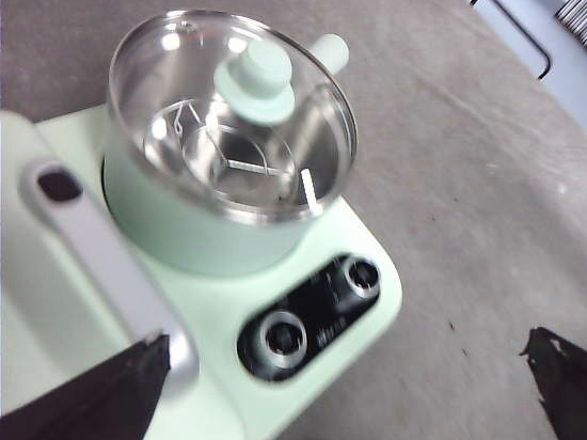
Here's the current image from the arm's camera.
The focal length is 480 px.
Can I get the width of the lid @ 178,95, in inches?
6.2in
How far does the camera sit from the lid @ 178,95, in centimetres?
32.6cm
